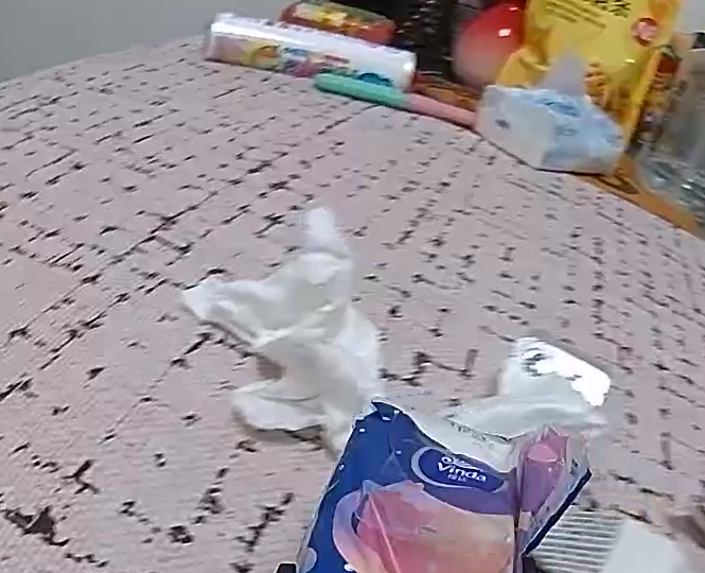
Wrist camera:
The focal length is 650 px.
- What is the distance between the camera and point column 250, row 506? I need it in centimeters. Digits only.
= 18.8
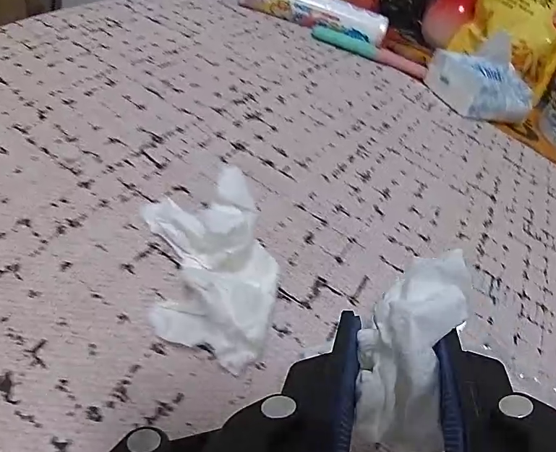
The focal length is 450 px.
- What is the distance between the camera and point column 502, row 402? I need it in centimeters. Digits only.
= 7.5
